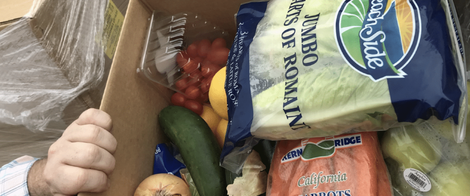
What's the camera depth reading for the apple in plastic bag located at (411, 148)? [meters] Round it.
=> 0.41 meters
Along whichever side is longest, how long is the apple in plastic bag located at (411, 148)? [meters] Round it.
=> 0.07 meters
